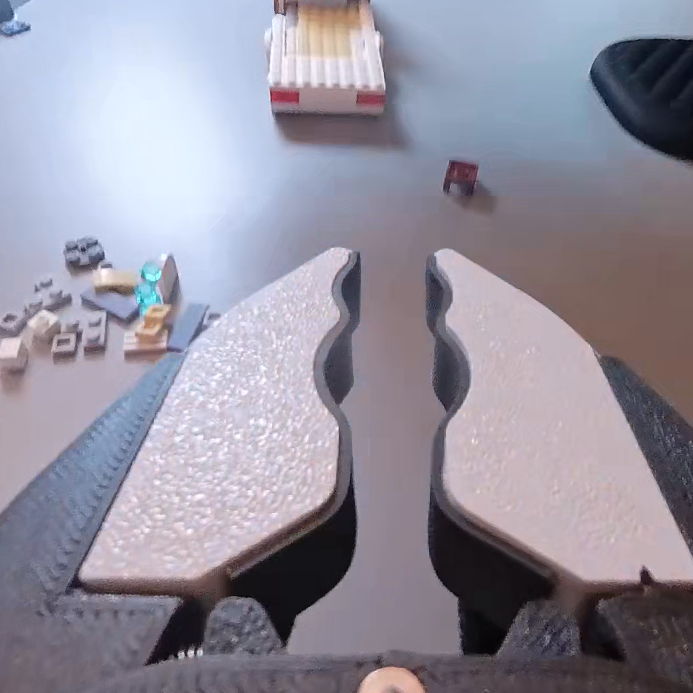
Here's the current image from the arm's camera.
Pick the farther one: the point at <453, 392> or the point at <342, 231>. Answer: the point at <342, 231>
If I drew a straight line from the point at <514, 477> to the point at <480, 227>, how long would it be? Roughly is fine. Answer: 0.23 metres
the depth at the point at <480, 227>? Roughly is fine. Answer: 0.29 metres
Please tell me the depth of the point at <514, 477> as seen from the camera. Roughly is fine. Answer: 0.08 metres
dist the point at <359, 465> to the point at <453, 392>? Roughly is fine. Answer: 0.12 metres
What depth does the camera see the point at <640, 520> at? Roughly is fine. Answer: 0.07 metres
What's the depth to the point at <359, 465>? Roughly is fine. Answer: 0.22 metres
